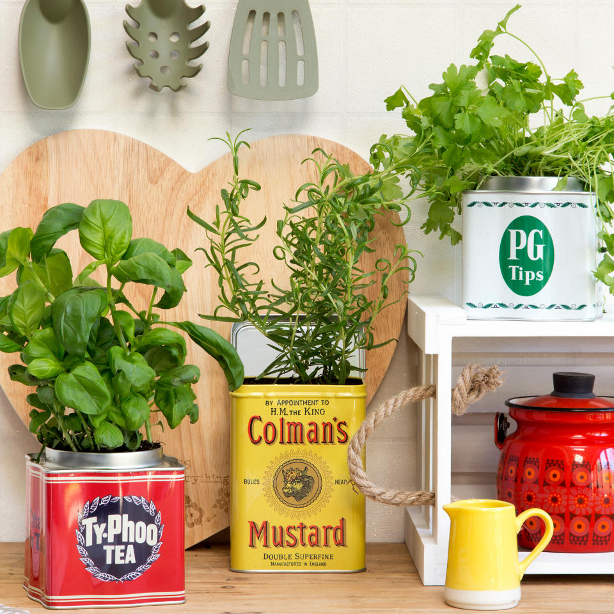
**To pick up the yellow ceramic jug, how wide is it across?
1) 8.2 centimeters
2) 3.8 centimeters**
1) 8.2 centimeters

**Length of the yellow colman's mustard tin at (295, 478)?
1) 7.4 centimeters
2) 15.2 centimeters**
2) 15.2 centimeters

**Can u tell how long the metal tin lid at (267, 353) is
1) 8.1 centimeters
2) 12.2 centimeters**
2) 12.2 centimeters

